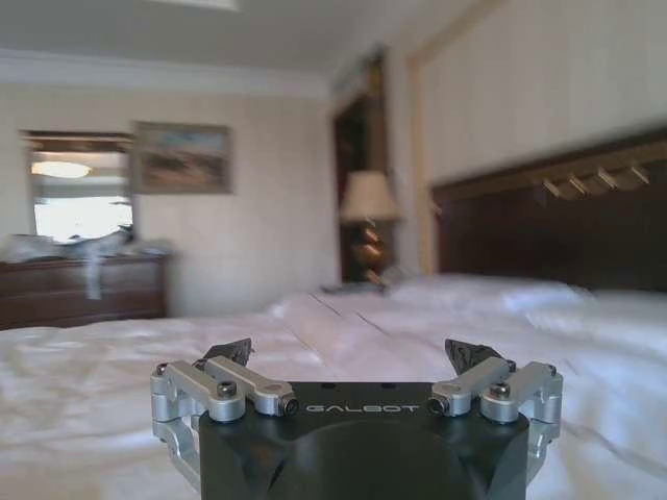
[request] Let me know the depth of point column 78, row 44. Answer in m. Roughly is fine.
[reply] 3.06 meters or so.
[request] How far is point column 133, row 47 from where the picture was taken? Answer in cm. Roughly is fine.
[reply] Point column 133, row 47 sits about 317 centimeters away.
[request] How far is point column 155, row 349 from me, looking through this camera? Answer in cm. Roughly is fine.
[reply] Around 120 centimeters.
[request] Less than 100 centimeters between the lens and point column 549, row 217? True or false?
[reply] false
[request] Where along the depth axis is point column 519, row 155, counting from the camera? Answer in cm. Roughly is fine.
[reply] It's roughly 177 centimeters from the lens.
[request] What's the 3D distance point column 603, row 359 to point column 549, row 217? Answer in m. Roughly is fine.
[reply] ~1.10 meters
